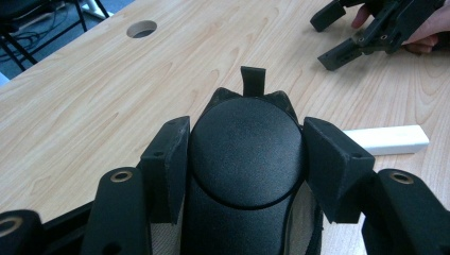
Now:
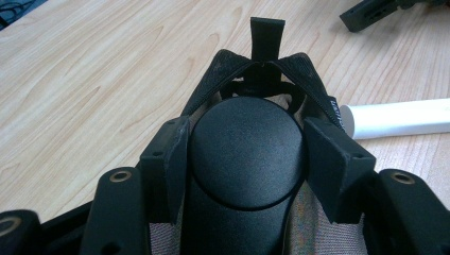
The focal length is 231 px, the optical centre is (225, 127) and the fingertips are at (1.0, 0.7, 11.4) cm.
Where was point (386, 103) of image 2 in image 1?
[355, 129]
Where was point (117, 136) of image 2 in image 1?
[132, 154]
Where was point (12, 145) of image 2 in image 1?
[43, 160]
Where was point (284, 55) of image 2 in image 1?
[270, 91]
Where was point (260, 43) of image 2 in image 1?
[249, 84]
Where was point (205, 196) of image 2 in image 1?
[205, 195]
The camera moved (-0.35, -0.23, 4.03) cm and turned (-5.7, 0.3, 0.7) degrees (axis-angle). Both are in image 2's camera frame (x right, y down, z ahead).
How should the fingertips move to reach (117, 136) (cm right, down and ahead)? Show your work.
Match in image 1: (132, 154)
Lens distortion: small, but there's too little parallax to triangulate reliably
Depth by eye ≈ 19.5 cm
Right of the camera = (x - centre x) · depth / focal length = (117 - 225) · 19.5 / 231 = -9.1 cm
Down from the camera = (y - centre y) · depth / focal length = (136 - 127) · 19.5 / 231 = 0.8 cm
From the fingertips = (right, down, depth) - fingertips = (-9.1, 0.8, 19.5) - (1.0, 0.7, 11.4) = (-10.1, 0.1, 8.1) cm
Would the fingertips close on that exact spot? no
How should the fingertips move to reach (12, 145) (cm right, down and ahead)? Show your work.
Match in image 1: (43, 160)
Lens distortion: small
With the camera's turn undone = (43, 160) rotated by (5.7, -0.3, -0.7) degrees = (43, 139)
Parallax in x = 43 - 12 = 31 px
Pixels from centre = 43 - 225 = -182 px
Depth = (focal length · move right - pixels from centre · move ahead) / parallax = (231 · (-0.35) - (-182) · 4.03) / 31 = (-80.85 - (-733.46)) / 31 = 652.61 / 31 = 21.1 cm
Right of the camera = (x - centre x) · depth / focal length = (12 - 225) · 21.1 / 231 = -19.5 cm
Down from the camera = (y - centre y) · depth / focal length = (145 - 127) · 21.1 / 231 = 1.6 cm
From the fingertips = (right, down, depth) - fingertips = (-19.5, 1.6, 21.1) - (1.0, 0.7, 11.4) = (-20.5, 0.9, 9.7) cm
Would the fingertips close on that exact spot? no
